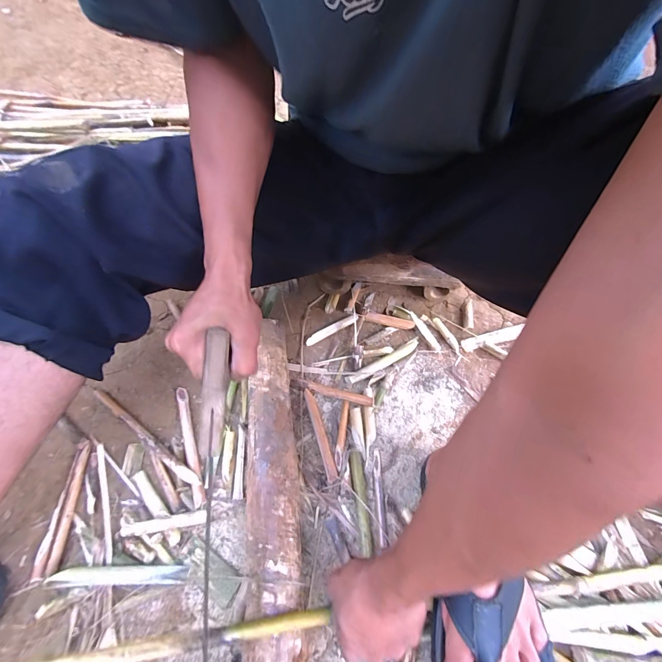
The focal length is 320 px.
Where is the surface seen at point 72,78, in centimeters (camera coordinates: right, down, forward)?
(-85.7, -83.7, 107.1)

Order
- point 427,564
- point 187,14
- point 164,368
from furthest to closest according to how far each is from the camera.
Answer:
point 164,368 → point 187,14 → point 427,564

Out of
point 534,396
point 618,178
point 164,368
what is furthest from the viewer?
point 164,368

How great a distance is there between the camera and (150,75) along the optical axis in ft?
3.512

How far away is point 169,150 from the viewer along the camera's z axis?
1.180 ft

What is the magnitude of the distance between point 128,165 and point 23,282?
16.4 cm

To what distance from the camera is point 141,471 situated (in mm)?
433

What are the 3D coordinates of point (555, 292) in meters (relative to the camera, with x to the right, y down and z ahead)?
(0.099, -0.017, 0.142)

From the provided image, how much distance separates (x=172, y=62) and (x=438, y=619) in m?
1.620

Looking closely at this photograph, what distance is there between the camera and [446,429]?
0.486 meters

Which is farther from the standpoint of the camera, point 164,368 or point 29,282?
point 164,368

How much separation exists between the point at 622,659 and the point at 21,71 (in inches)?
77.77

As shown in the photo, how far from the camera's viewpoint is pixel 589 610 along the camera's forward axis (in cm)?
35.8

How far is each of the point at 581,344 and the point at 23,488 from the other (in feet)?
2.083

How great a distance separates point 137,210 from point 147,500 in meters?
0.351

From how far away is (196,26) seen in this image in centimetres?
26.5

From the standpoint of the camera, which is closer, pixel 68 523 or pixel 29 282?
pixel 29 282

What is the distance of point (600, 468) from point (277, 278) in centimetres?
41.5

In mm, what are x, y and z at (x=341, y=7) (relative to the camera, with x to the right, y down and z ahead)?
(6, -175, 175)

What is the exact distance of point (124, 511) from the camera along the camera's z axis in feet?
1.361

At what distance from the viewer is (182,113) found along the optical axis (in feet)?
2.300

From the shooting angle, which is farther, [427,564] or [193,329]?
[193,329]

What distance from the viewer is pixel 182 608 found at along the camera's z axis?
0.374 meters
